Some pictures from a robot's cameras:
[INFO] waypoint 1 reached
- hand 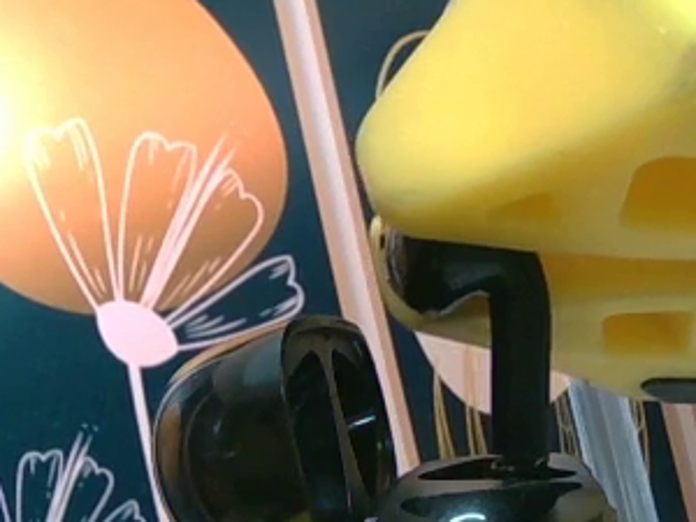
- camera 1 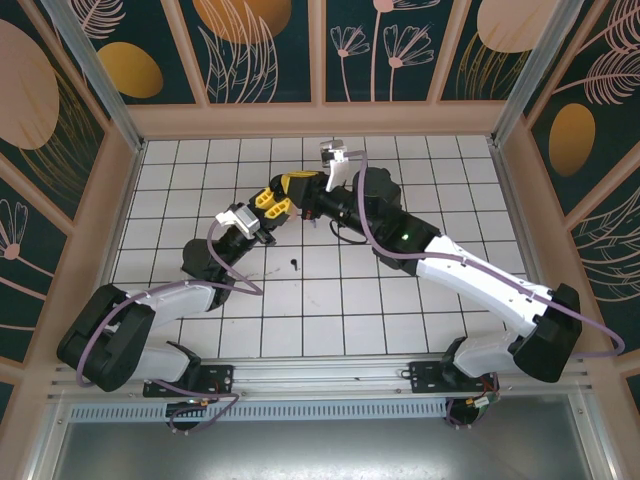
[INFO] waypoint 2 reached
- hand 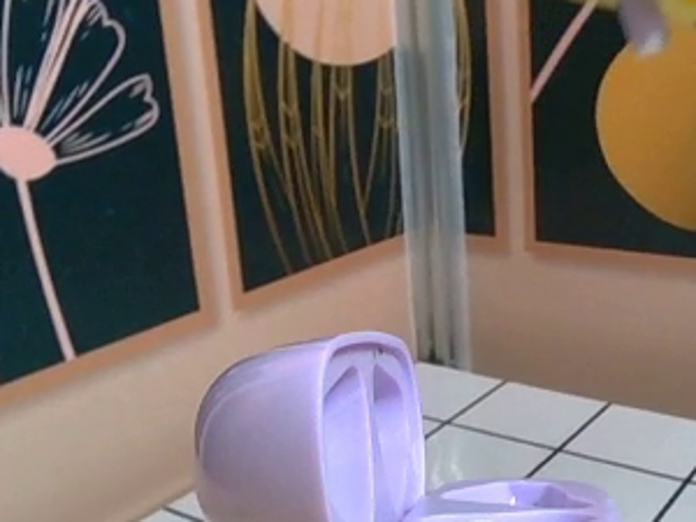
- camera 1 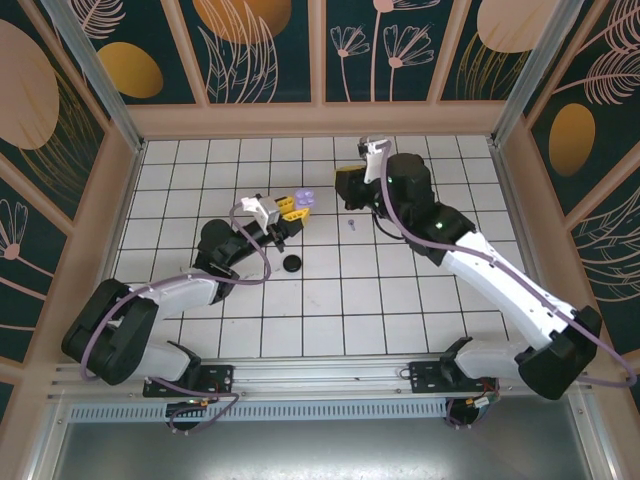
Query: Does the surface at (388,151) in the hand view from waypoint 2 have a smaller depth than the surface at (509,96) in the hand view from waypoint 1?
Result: no
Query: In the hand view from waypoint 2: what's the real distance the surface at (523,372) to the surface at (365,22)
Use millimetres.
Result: 356
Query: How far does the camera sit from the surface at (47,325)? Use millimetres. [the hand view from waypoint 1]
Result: 592
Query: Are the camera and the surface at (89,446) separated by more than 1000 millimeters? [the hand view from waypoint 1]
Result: no
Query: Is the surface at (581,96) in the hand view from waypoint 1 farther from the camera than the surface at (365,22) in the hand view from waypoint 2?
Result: no
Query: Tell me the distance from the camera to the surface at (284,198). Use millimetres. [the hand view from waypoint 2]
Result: 751
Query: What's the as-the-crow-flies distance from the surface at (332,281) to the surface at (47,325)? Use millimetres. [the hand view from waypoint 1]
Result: 223
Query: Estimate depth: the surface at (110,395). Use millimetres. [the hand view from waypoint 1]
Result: 605
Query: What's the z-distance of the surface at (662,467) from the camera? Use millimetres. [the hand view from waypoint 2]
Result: 621
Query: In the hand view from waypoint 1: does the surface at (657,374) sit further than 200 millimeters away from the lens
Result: no
